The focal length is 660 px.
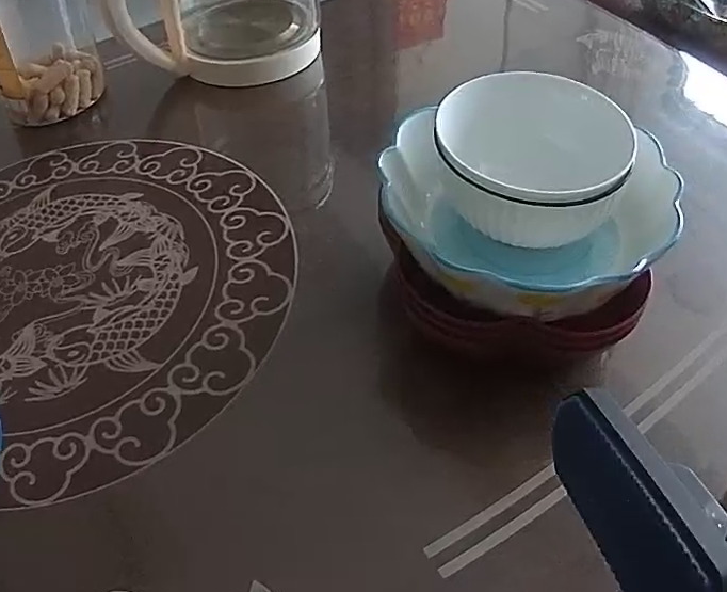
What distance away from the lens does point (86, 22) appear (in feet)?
1.739

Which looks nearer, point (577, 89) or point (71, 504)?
point (71, 504)

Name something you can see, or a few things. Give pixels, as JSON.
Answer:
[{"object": "clear jar", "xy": [35, 31]}]

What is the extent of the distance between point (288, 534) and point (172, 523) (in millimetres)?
61

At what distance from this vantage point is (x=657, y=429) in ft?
1.150

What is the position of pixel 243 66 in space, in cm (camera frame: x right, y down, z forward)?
(-10.9, -21.1, 57.4)

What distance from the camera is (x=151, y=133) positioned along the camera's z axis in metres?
0.544

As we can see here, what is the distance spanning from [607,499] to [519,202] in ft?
0.772

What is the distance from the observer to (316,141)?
531 mm

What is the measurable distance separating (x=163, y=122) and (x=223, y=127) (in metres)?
0.059

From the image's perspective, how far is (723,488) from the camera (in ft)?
1.055

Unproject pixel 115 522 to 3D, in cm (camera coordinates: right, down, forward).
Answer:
(-12.6, 12.4, 31.7)

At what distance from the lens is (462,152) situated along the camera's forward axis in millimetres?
340

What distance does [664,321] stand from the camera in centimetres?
40.0

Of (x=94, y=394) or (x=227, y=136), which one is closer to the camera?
(x=94, y=394)

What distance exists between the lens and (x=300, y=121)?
0.551 meters

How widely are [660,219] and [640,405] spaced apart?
0.108m

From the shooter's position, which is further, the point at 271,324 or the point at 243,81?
the point at 243,81
